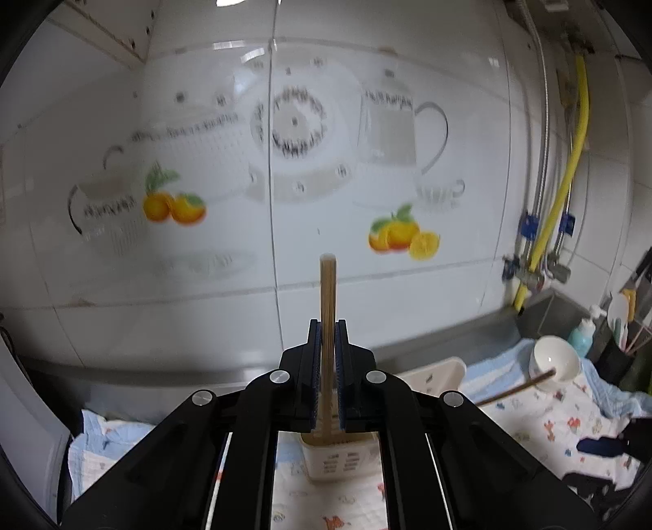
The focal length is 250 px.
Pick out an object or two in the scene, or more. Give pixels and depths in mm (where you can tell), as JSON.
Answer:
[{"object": "basket", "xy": [432, 373], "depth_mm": 257}, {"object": "upright wooden chopstick", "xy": [328, 285]}]

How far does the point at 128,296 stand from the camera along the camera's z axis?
21.0 centimetres

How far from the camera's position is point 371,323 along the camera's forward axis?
31.3cm

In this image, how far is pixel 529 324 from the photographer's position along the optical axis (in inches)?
17.36

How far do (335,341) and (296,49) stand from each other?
24.0cm

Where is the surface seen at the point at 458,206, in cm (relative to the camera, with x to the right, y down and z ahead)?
(16.4, -7.2, 28.0)

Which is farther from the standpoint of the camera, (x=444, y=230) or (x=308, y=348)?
(x=444, y=230)

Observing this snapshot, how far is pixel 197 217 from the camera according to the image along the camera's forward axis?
0.676 ft

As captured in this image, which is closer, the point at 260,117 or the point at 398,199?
the point at 260,117

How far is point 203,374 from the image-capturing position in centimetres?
26.8

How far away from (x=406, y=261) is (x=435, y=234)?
0.165ft

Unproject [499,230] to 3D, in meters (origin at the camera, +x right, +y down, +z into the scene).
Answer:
(0.263, -0.051, 0.320)

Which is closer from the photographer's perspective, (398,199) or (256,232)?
(256,232)

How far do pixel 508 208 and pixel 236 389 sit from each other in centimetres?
45.6

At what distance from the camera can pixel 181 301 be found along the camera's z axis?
23.2 cm

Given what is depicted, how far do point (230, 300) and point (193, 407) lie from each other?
0.196 metres

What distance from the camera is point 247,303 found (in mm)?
255

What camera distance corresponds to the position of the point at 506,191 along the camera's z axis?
0.296 m
